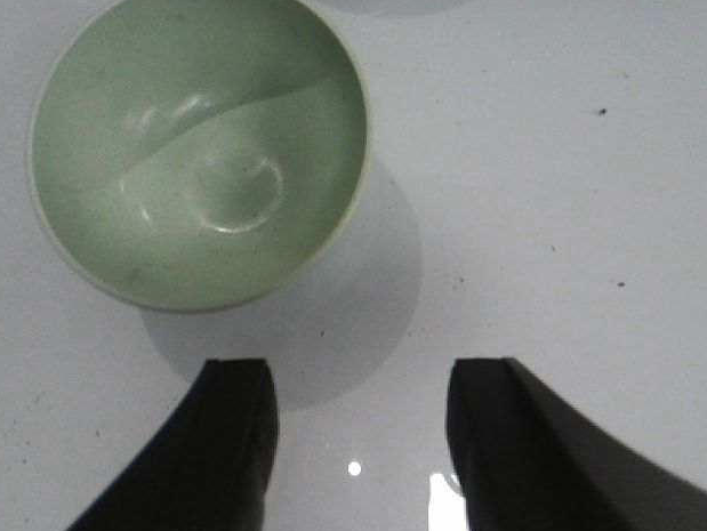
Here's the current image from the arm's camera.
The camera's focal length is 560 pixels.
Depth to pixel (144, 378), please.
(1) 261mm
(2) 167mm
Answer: (1) 261mm
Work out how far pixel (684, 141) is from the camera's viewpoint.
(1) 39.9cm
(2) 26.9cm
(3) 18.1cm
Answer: (2) 26.9cm
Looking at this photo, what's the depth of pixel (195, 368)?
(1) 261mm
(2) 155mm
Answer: (1) 261mm
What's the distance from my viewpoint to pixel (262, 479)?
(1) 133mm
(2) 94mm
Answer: (2) 94mm
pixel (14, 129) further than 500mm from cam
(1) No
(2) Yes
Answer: (1) No
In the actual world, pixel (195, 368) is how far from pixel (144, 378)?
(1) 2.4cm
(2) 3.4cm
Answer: (1) 2.4cm
